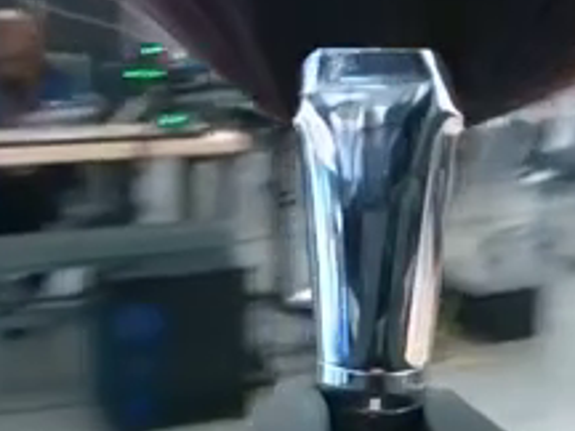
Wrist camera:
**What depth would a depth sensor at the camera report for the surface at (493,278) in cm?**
343

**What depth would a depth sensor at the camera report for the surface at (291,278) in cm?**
341

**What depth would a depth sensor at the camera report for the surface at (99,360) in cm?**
242

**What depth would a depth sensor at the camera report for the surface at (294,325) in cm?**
318

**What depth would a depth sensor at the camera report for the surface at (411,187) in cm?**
10

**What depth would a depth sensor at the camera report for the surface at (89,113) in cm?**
299

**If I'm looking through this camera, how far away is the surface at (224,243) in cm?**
264

